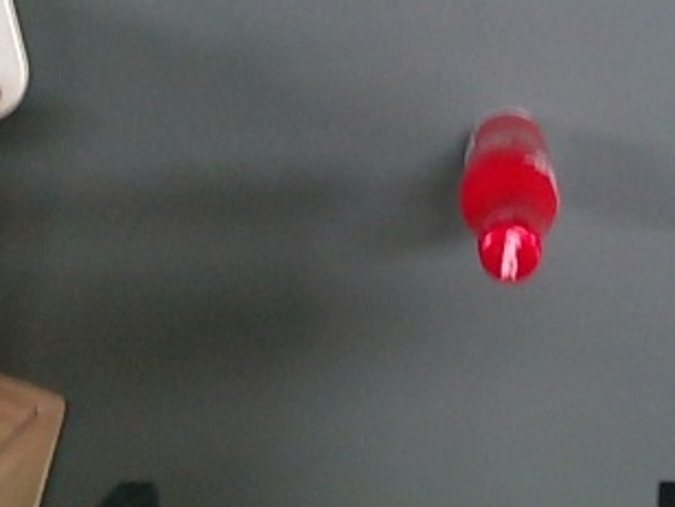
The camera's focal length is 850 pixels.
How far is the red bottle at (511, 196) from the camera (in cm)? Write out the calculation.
Actual size ≈ 4.9 cm
Endpoints: (461, 196), (557, 196)
Size in the image = 557 - 461 = 96 px
Depth = focal length · actual size / size in the image = 850 · 4.9 / 96 = 43.4 cm
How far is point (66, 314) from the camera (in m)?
0.602
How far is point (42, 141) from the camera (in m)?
0.562
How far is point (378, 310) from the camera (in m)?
0.591
